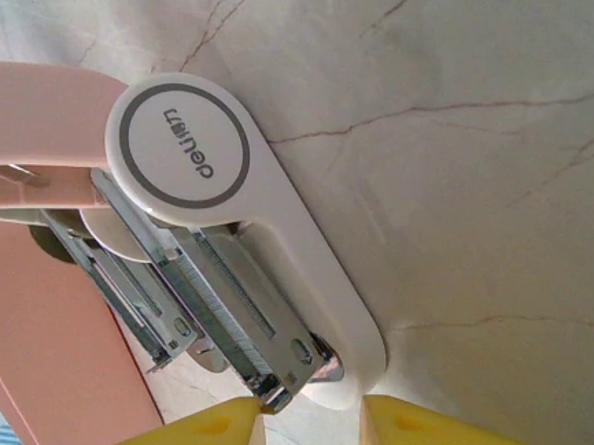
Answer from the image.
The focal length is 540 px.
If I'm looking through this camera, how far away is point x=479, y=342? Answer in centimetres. 7.8 centimetres.
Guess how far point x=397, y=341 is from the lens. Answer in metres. It's 0.092 metres away.
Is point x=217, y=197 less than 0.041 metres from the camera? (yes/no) no
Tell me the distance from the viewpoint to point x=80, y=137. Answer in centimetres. 8.2 centimetres, roughly.
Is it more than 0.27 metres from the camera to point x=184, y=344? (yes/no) no
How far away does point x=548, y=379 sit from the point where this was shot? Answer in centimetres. Maybe 7.2 centimetres.
